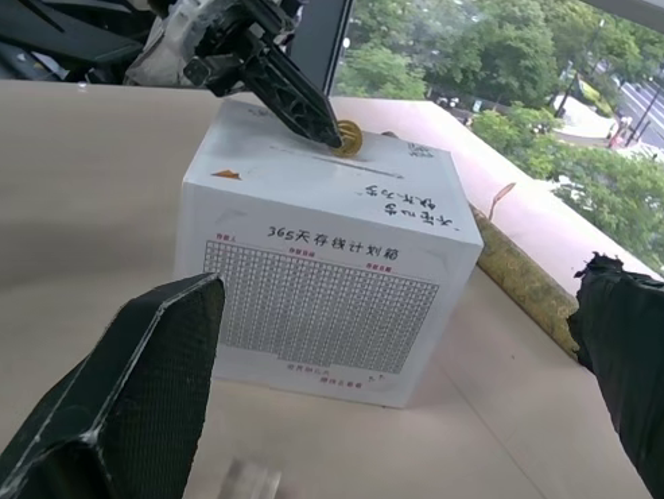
The actual distance between point (660,368) and the coin @ (350,136) is close to 29cm.
The actual distance between point (295,126) and point (201,255) is close to 10cm.
The actual distance between point (397,188) and point (426,213) is close to 3cm.
The actual distance between point (377,344) and point (97,406) is close to 28cm.
The camera sees the coin @ (350,136) at a depth of 35cm.
